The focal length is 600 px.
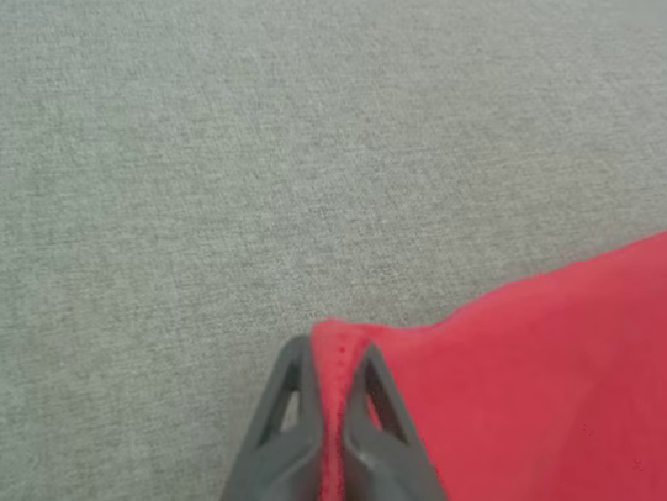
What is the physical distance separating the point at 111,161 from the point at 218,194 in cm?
3.2

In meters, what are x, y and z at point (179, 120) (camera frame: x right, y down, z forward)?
(-0.048, -0.040, 0.192)

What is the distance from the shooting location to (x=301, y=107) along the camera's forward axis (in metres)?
0.209

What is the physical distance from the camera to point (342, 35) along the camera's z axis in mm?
245

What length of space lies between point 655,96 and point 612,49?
3.3 cm

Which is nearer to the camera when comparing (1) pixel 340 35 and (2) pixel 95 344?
(2) pixel 95 344

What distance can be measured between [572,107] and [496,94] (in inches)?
1.33

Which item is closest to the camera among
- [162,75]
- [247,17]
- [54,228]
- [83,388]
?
[83,388]

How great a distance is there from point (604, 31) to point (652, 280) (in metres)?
0.159

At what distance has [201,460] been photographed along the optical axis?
129 millimetres

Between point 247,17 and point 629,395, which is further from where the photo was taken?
point 247,17

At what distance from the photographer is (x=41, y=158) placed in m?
0.169

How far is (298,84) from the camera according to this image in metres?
0.217

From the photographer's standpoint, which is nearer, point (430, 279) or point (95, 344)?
point (95, 344)

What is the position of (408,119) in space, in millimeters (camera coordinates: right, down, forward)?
(26, -45, 220)

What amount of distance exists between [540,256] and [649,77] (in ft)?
0.466

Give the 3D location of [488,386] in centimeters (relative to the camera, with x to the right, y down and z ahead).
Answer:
(4.0, 3.5, 15.2)

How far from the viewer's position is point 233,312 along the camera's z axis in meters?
0.154

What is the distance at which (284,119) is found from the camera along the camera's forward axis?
204mm

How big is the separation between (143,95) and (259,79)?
0.040 meters

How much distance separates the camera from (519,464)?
0.142m

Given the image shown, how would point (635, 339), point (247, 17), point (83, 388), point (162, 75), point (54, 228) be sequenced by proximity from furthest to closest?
point (247, 17), point (162, 75), point (635, 339), point (54, 228), point (83, 388)

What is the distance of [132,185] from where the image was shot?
0.561 ft
